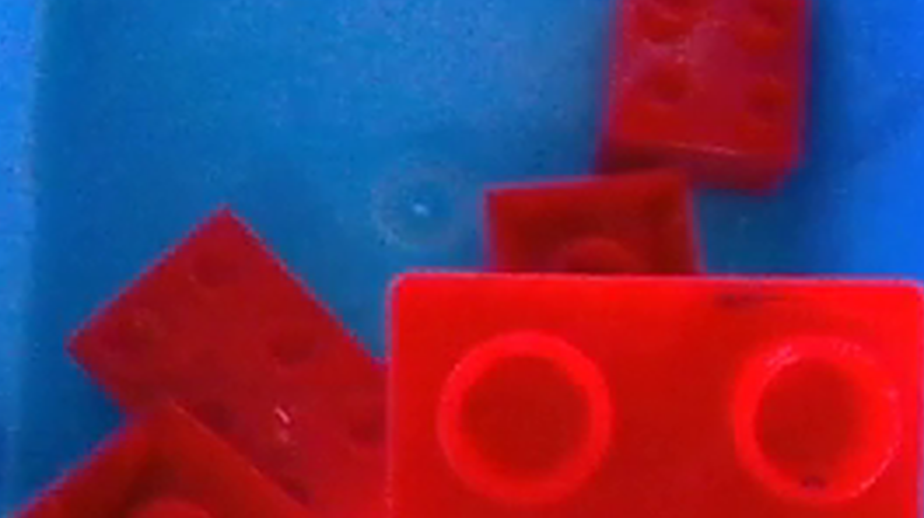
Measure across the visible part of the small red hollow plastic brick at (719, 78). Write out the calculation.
Actual span: about 3.3 cm
Endpoints: (610, 61), (807, 92)
Span in the image = sqrt((807 - 610)^2 + (92 - 61)^2) = 199 px
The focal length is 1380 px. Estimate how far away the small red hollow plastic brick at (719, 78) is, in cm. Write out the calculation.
Distance = focal length * actual span / span in the image = 1380 * 3.3 / 199 = 22.9 cm
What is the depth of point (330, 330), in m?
0.207
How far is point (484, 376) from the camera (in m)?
0.081
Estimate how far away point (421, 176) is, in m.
0.234
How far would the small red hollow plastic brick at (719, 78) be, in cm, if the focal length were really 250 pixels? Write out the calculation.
Distance = focal length * actual span / span in the image = 250 * 3.3 / 199 = 4.1 cm
